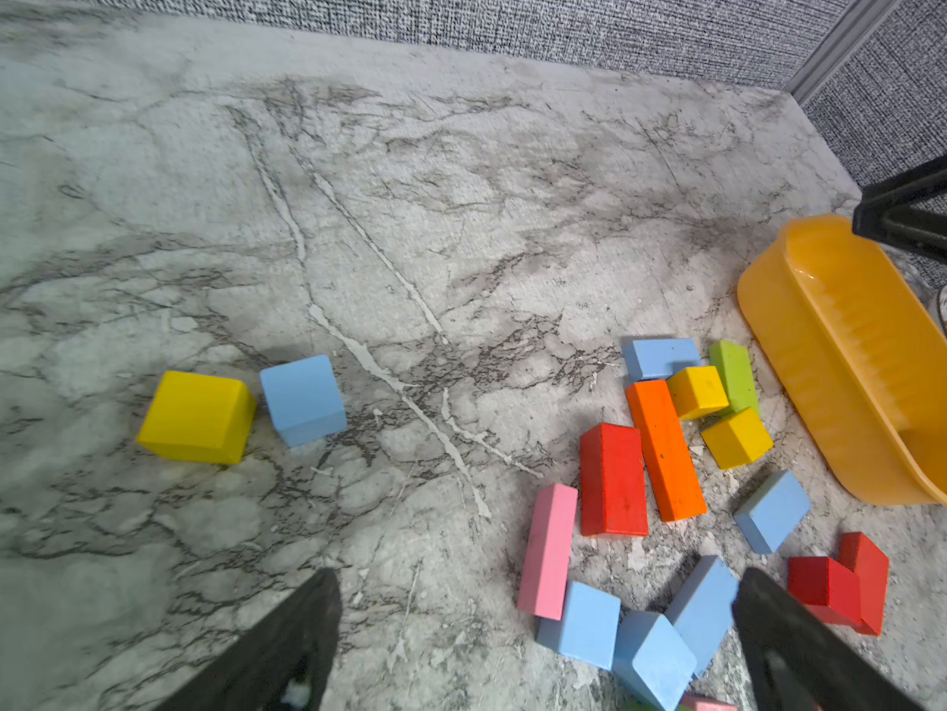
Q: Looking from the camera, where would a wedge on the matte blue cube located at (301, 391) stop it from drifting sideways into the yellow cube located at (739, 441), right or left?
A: right
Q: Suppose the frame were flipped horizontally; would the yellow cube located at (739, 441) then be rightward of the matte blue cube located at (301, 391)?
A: no
